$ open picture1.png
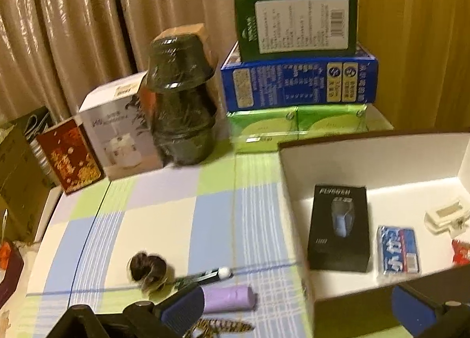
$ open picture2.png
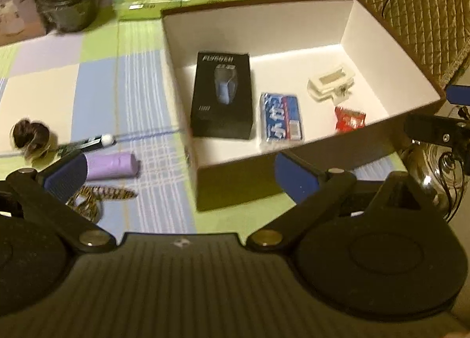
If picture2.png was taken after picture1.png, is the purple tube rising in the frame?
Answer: Yes.
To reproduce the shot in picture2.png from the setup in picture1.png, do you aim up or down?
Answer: Down.
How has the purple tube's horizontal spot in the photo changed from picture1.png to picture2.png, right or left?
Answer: Left.
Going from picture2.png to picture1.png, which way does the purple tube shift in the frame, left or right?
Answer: Right.
